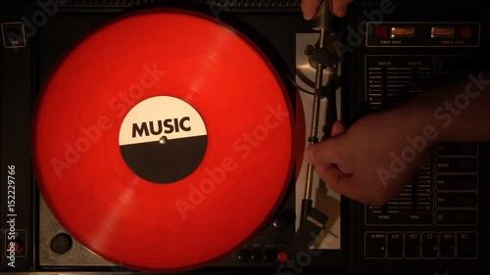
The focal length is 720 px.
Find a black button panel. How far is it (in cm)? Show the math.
Position in the image: (421, 245)
Endpoints: (365, 245), (477, 245)
Size in pixels = 477 − 365 = 112 px
True size ≈ 13.6 cm
Depth = focal length × true size ÷ size in pixels = 720 × 13.6 ÷ 112 = 87.4 cm
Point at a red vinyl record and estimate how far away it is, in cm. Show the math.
Position in the image: (164, 140)
Endpoints: (75, 238), (252, 44)
Size in pixels = √((252 − 75)² + (238 − 44)²) = 263 px
True size ≈ 29.9 cm
Depth = focal length × true size ÷ size in pixels = 720 × 29.9 ÷ 263 = 81.9 cm
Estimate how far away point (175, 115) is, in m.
0.82
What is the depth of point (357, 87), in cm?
86.6
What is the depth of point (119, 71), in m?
0.81
